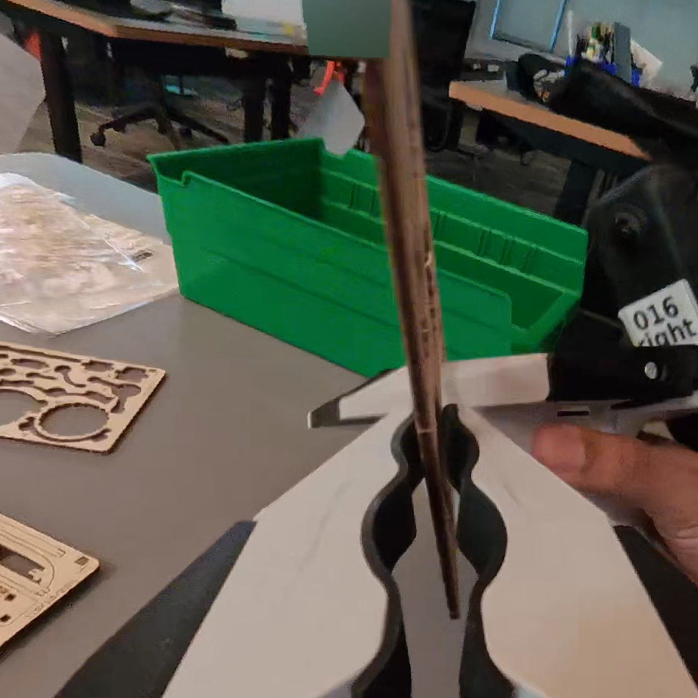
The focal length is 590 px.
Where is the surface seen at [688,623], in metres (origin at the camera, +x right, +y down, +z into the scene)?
(0.044, 0.036, 0.066)

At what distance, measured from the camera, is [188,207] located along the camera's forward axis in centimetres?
47.2

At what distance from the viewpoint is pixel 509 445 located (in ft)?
0.364

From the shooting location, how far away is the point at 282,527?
93 millimetres

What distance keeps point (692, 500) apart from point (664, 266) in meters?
0.105

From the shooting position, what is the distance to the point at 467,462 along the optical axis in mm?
116

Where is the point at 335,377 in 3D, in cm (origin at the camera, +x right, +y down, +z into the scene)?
(-0.7, 2.5, 44.5)

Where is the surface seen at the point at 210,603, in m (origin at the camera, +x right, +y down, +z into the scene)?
(-0.019, 0.035, 0.079)

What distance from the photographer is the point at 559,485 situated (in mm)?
97

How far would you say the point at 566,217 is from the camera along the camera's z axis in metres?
1.646

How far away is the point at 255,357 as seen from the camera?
0.455 meters

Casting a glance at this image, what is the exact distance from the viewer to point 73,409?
1.226ft

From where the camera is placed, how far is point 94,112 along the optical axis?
4.079 m

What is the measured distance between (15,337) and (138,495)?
0.177 m
